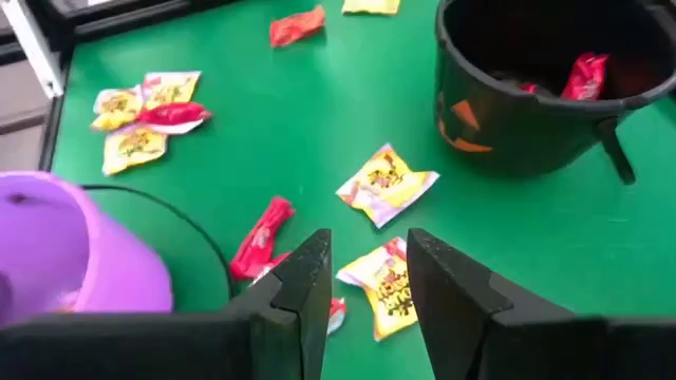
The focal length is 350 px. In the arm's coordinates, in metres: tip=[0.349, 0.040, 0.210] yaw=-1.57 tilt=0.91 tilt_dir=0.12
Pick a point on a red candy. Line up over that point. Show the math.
Red candy: at (172, 114)
Where the gripper would land: (386, 335)
Offset right in the picture: about -0.241 m
Offset up in the picture: about 0.250 m
Picture right, in the arm's axes = (cos(yaw), sin(yaw)) = (cos(-1.57), sin(-1.57)) = (0.001, -1.000)
Picture up, in the arm's axes = (-sin(yaw), cos(yaw)) = (1.000, 0.001)
Move = offset right * picture right + offset up * picture up = -0.241 * (0.001, -1.000) + 0.250 * (1.000, 0.001) = (0.250, 0.241) m
Goal = tip + move = (0.349, 0.040) + (0.250, 0.241) = (0.599, 0.281) m
Distance to move = sqrt(0.250^2 + 0.241^2) = 0.347 m
Already lined up (within 0.02 m)? 0.347 >= 0.02, so no
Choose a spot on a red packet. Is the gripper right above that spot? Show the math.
Red packet: at (585, 80)
Where the gripper would land: (386, 335)
Offset right in the picture: about 0.200 m
Offset up in the picture: about 0.212 m
Picture right, in the arm's axes = (cos(yaw), sin(yaw)) = (cos(-1.57), sin(-1.57)) = (0.001, -1.000)
Picture up, in the arm's axes = (-sin(yaw), cos(yaw)) = (1.000, 0.001)
Move = offset right * picture right + offset up * picture up = 0.200 * (0.001, -1.000) + 0.212 * (1.000, 0.001) = (0.212, -0.200) m
Goal = tip + move = (0.349, 0.040) + (0.212, -0.200) = (0.561, -0.160) m
Distance to move = sqrt(0.212^2 + (-0.200)^2) = 0.291 m
Lined up (within 0.02 m)? 0.291 >= 0.02, so no
